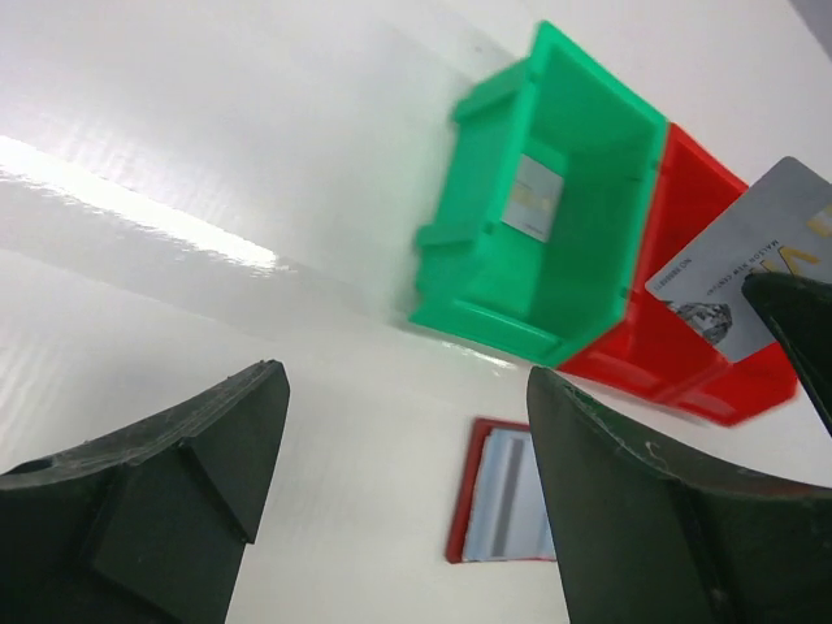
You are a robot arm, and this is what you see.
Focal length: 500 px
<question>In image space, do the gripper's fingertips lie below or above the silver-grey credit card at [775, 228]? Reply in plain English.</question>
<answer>In the picture, the gripper's fingertips are below the silver-grey credit card at [775, 228].</answer>
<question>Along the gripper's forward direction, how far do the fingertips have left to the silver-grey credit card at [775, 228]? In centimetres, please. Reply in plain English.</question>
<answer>Measured along the approach axis, the fingertips are short of the silver-grey credit card at [775, 228] by 6.4 centimetres.</answer>
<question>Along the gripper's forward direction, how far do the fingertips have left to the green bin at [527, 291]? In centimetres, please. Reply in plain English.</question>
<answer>Measured along the approach axis, the fingertips are short of the green bin at [527, 291] by 17.9 centimetres.</answer>
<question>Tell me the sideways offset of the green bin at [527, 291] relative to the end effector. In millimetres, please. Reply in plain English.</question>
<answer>The side-to-side move that centers the gripper on the green bin at [527, 291] is 87 millimetres to the right.</answer>
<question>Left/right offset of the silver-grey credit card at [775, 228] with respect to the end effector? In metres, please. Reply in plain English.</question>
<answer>The side offset from the fingertips to the silver-grey credit card at [775, 228] works out to 0.140 metres to the right.</answer>
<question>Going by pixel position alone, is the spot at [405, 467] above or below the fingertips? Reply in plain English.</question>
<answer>The spot at [405, 467] appears below the fingertips in the photo.</answer>
